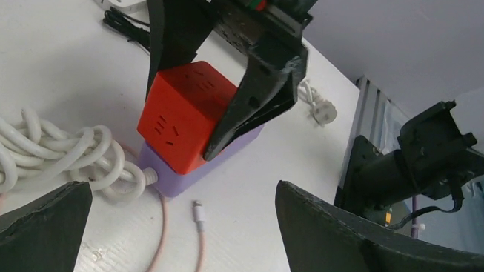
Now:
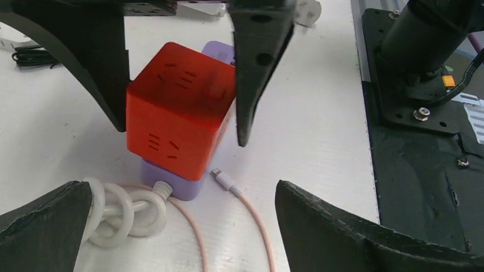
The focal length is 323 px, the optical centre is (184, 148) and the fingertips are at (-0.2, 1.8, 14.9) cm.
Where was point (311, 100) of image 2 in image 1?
[300, 180]
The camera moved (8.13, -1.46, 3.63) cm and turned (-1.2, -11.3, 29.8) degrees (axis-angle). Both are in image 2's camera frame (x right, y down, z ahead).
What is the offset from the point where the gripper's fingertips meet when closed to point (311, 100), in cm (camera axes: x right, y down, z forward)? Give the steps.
In image 1: (300, 180)
Lens distortion: small
Without the rotation = (300, 180) rotated by (1.2, 11.3, -29.8) degrees = (375, 91)
Disparity in x = 375 − 311 = 64 px
Pixels from centre = 375 − 184 = 191 px
Depth = (focal length × move right − pixels from centre × move ahead) ÷ disparity = (323 × 8.13 − 191 × 3.63) ÷ 64 = (2625.99 − 693.33) ÷ 64 = 1932.66 ÷ 64 = 30.2 cm
Right of the camera = (x − centre x) × depth ÷ focal length = (311 − 184) × 30.2 ÷ 323 = 11.9 cm
Down from the camera = (y − centre y) × depth ÷ focal length = (100 − 148) × 30.2 ÷ 323 = -4.5 cm
Offset = (right, down, depth) − fingertips = (11.9, -4.5, 30.2) − (-0.2, 1.8, 14.9) = (12.1, -6.3, 15.3) cm
Would closing now pinch that exact spot? no
